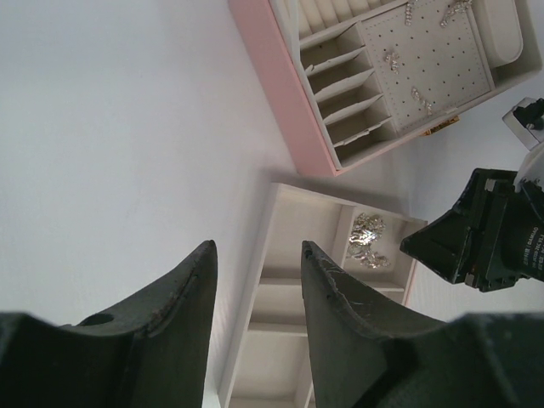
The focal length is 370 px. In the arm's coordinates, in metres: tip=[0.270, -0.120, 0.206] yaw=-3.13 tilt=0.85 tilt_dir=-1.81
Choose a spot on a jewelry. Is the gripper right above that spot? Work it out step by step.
Jewelry: at (391, 57)
Going straight down, the gripper lands at: (201, 211)
Error right in the picture: about 0.144 m
Error up in the picture: about 0.128 m
Picture right, in the arm's axes = (cos(yaw), sin(yaw)) = (cos(-3.13), sin(-3.13)) = (-1.000, -0.012)
Picture up, in the arm's axes = (-sin(yaw), cos(yaw)) = (0.012, -1.000)
Move = error right * picture right + error up * picture up = 0.144 * (-1.000, -0.012) + 0.128 * (0.012, -1.000) = (-0.142, -0.130) m
Target = tip + move = (0.270, -0.120) + (-0.142, -0.130) = (0.128, -0.250) m
Length of the move = sqrt((-0.142)^2 + (-0.130)^2) = 0.193 m
Lined up (within 0.02 m)? 0.193 >= 0.02, so no
